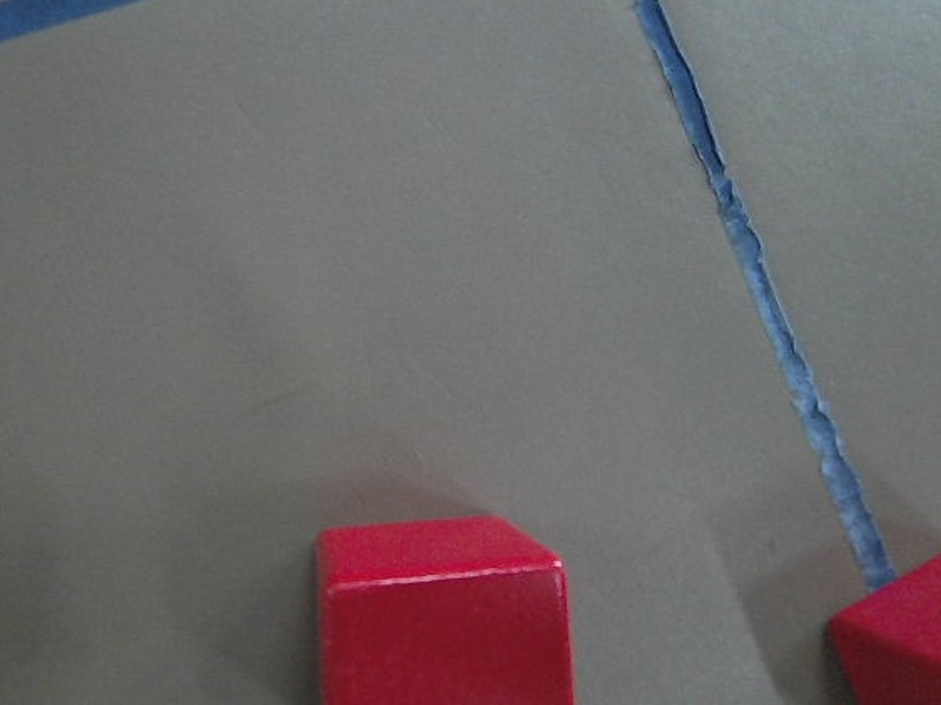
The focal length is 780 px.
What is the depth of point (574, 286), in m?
0.22
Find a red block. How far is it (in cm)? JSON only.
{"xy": [443, 612], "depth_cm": 15.2}
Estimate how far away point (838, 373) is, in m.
0.23
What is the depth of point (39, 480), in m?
0.19
